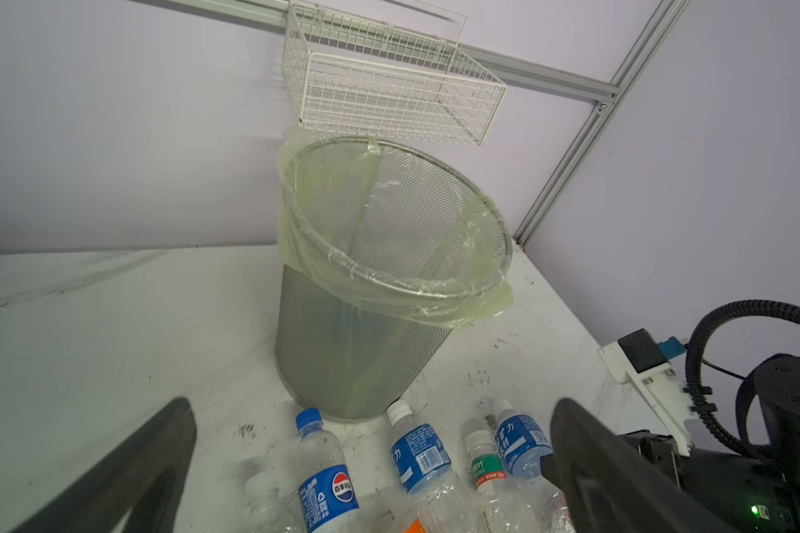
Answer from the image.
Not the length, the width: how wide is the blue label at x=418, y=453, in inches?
2.4 in wide.
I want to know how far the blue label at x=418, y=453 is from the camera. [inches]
Its depth is about 16.6 in.
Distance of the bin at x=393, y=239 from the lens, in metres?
About 0.565 m.
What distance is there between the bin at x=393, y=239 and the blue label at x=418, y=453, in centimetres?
It comes to 27.2 cm.
